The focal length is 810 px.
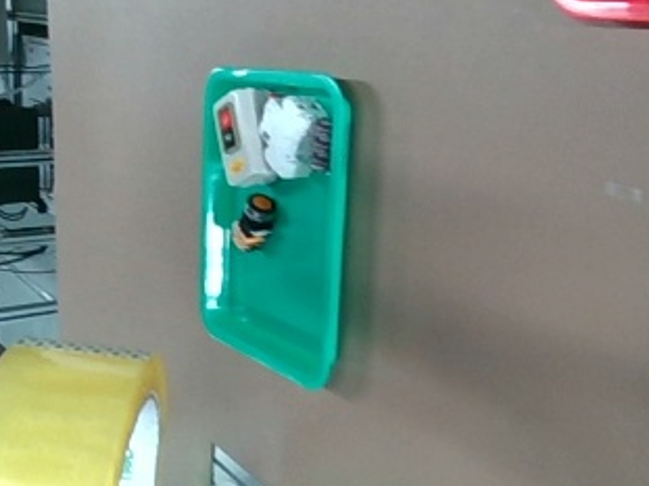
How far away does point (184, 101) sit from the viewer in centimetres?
108.9

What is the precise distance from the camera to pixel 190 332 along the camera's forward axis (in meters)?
1.143

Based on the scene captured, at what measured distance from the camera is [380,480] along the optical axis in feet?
2.765

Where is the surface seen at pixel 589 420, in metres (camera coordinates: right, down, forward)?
(0.210, 0.141, 0.632)

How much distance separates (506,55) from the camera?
26.14 inches

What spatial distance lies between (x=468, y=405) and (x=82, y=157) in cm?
90.1

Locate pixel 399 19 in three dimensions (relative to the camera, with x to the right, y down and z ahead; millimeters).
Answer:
(69, -206, 756)

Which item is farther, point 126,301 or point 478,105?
point 126,301

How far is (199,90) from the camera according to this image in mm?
1057

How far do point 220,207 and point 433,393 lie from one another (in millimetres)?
375

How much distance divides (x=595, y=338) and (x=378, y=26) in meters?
0.359

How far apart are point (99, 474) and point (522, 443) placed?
494 millimetres

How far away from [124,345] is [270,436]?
16.76 inches

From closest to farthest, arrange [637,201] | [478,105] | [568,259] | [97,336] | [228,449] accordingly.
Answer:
1. [637,201]
2. [568,259]
3. [478,105]
4. [228,449]
5. [97,336]

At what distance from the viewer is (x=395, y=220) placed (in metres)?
0.787

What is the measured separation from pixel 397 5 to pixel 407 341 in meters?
0.318

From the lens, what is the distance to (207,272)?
3.347 feet

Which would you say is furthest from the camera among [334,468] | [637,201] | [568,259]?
[334,468]

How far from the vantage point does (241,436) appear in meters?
1.066

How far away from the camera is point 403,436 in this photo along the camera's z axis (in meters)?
0.809

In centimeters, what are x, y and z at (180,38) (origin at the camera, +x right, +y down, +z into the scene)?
(-19.1, -27.0, 108.3)

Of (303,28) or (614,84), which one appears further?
(303,28)

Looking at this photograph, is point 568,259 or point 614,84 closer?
point 614,84
